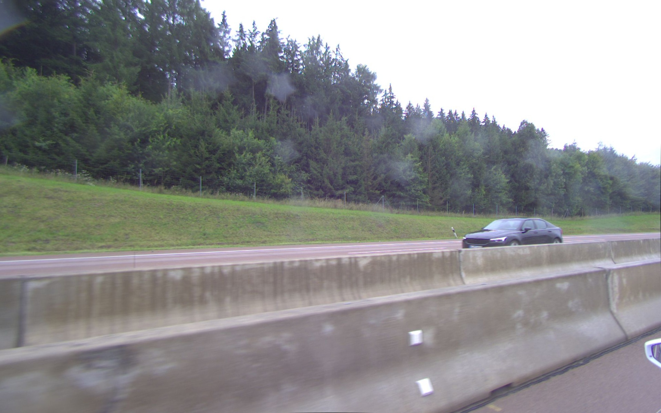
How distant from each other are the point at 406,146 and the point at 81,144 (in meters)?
41.1

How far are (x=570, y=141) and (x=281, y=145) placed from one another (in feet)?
235

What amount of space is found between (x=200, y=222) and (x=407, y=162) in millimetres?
29627

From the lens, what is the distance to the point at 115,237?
2039 centimetres

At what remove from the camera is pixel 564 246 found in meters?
8.18

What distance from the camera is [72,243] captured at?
18.8 m

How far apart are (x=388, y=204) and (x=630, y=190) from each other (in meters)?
67.0

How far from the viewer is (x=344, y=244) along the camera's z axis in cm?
1841

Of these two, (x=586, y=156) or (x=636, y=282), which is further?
(x=586, y=156)

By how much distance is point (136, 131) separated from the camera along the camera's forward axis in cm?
3209

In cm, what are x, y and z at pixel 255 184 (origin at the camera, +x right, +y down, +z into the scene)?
(-817, -251, 3586)

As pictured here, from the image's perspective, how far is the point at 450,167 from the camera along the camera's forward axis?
50.7 m

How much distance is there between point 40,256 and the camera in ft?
41.7

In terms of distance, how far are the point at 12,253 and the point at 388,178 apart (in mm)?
37816

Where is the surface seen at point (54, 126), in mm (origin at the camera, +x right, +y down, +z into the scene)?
(-23954, -6854, 29179)

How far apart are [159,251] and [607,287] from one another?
15165mm

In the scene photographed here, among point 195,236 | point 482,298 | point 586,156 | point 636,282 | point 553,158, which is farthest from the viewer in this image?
point 586,156

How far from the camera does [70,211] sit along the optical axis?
21721 millimetres

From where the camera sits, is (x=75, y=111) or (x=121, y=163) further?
(x=121, y=163)

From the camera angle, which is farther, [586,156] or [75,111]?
[586,156]

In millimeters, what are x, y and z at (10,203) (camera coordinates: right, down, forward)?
(-19882, -318, 20869)

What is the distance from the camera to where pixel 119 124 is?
104ft

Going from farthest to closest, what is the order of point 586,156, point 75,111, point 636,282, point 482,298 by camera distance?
point 586,156 > point 75,111 > point 636,282 > point 482,298
